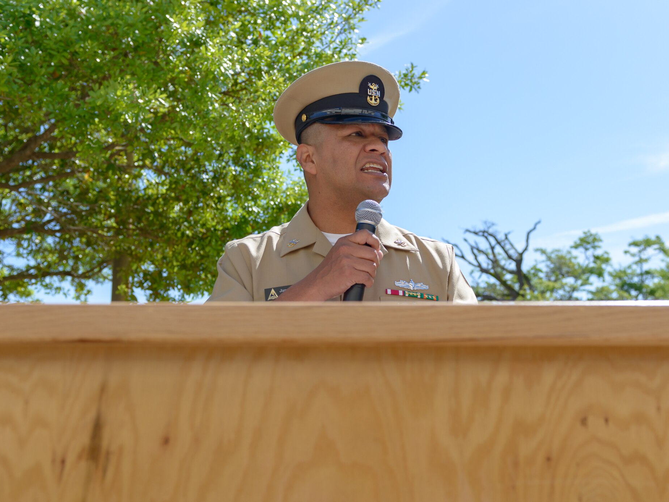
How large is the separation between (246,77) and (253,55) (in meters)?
0.44

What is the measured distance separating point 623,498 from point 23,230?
11.7 m

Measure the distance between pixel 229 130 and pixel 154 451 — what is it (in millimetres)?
6942

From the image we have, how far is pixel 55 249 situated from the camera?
1268 centimetres

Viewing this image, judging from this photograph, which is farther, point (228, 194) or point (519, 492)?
point (228, 194)

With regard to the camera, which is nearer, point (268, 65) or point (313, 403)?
point (313, 403)

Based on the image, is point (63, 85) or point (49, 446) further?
point (63, 85)

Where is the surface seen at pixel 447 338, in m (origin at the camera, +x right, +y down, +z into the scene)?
(0.20, 0.16, 1.05)

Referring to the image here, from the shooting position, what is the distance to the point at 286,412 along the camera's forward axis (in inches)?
41.9

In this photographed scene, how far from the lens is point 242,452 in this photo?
106 cm

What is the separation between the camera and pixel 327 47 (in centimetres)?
955

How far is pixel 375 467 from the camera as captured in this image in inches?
41.7

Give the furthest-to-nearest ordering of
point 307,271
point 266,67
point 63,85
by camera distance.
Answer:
1. point 266,67
2. point 63,85
3. point 307,271

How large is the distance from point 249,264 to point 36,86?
5.23m

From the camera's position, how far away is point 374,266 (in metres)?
2.28

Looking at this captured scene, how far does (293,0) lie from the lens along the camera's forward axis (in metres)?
9.02

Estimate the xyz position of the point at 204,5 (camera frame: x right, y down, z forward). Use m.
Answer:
(-1.85, -3.49, 8.37)

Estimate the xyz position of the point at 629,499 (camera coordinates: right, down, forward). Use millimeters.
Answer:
(533, 450, 1065)

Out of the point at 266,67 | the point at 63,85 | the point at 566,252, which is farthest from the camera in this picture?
the point at 566,252

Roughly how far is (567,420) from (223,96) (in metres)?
7.85

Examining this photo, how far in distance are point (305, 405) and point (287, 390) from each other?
42mm

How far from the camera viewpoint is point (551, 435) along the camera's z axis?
1074 mm

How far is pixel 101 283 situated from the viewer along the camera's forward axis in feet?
44.3
